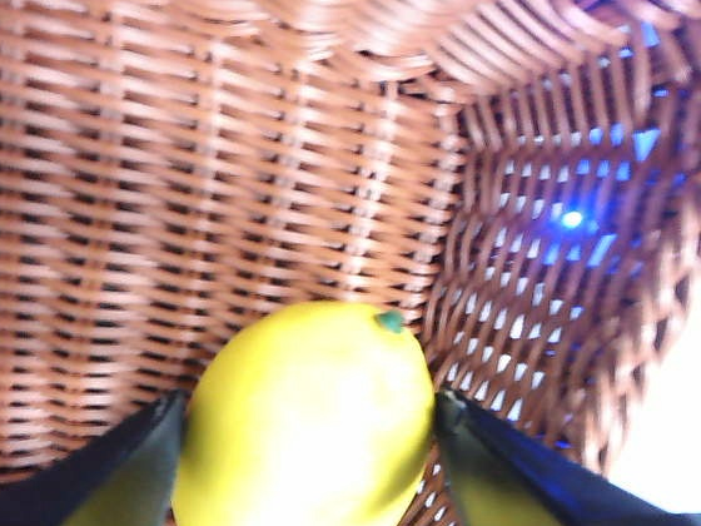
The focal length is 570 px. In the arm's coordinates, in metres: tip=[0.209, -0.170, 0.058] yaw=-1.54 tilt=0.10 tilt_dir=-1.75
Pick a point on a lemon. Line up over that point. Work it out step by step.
Lemon: pixel (302, 442)
Where the gripper would land: (314, 427)
Error right in the image ≈ -0.004 m
Error up in the image ≈ 0.004 m
Image right, in the arm's axes = (cos(yaw), sin(yaw)) = (cos(-1.54), sin(-1.54)) = (0.031, -1.000)
Image up, in the arm's axes = (-sin(yaw), cos(yaw)) = (1.000, 0.031)
Move = error right * image right + error up * image up = -0.004 * (0.031, -1.000) + 0.004 * (1.000, 0.031) = (0.004, 0.004) m
Target = tip + move = (0.209, -0.170) + (0.004, 0.004) = (0.213, -0.166) m
Length of the move = sqrt(0.004^2 + 0.004^2) = 0.006 m
Lined up already (within 0.02 m)? 0.006 < 0.02, so yes
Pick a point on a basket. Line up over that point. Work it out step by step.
Basket: pixel (89, 204)
Where the gripper would land: (314, 427)
Error right in the image ≈ -0.052 m
Error up in the image ≈ 0.042 m
Image right, in the arm's axes = (cos(yaw), sin(yaw)) = (cos(-1.54), sin(-1.54)) = (0.031, -1.000)
Image up, in the arm's axes = (-sin(yaw), cos(yaw)) = (1.000, 0.031)
Move = error right * image right + error up * image up = -0.052 * (0.031, -1.000) + 0.042 * (1.000, 0.031) = (0.040, 0.053) m
Target = tip + move = (0.209, -0.170) + (0.040, 0.053) = (0.249, -0.117) m
Length of the move = sqrt(0.040^2 + 0.053^2) = 0.066 m
Lined up already (within 0.02 m)? 0.066 >= 0.02, so no
